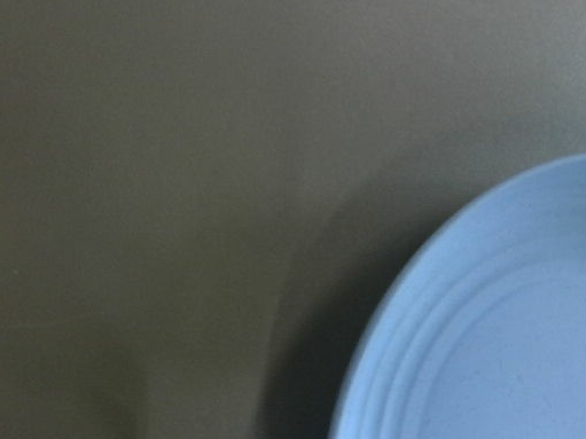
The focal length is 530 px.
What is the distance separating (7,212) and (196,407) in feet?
0.266

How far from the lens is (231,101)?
0.174 meters

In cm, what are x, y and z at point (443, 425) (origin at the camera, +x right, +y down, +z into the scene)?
(5.3, 7.3, 18.7)

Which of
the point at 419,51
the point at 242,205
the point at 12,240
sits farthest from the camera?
the point at 419,51

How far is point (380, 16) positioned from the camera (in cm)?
19.0

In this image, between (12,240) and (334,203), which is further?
(334,203)

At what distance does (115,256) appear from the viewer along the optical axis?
0.162 meters

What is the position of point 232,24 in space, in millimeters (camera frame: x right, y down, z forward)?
(-20, -64, 175)

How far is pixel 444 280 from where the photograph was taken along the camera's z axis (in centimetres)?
17.6

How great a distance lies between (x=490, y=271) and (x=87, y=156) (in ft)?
0.457

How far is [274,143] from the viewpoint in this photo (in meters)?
0.178

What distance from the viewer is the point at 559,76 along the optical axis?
8.34 inches

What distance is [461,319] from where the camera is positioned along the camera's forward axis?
188 mm

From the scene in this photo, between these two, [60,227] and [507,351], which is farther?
[507,351]

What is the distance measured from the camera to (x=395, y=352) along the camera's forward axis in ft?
0.561

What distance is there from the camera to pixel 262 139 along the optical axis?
6.96 inches

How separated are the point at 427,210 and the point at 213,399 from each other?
0.323ft

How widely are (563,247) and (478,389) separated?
0.063 metres

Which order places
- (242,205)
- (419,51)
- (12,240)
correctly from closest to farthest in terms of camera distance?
(12,240)
(242,205)
(419,51)

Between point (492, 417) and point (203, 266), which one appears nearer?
point (203, 266)

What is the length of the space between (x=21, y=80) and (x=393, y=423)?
157 mm

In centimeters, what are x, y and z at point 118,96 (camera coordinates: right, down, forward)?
(-5.3, -3.7, 16.4)

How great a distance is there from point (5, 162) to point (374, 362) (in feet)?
0.406
